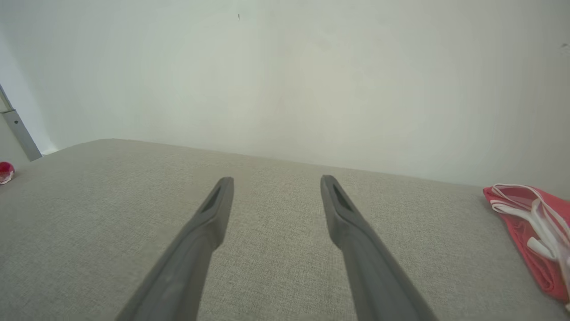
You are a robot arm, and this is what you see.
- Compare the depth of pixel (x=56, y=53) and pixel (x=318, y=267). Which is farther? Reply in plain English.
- It would be pixel (x=56, y=53).
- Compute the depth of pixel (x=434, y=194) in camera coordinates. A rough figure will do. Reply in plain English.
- The depth is 0.30 meters.
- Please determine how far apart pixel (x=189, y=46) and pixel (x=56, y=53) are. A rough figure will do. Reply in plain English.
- Close to 0.52 meters.
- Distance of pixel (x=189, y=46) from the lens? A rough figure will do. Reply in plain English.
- Estimated at 0.51 meters.
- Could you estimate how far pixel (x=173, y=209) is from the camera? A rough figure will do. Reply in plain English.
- Approximately 0.25 meters.
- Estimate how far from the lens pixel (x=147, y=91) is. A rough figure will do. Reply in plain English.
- Around 0.60 meters.
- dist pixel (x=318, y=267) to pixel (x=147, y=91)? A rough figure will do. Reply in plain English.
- Around 0.67 meters, point to point.
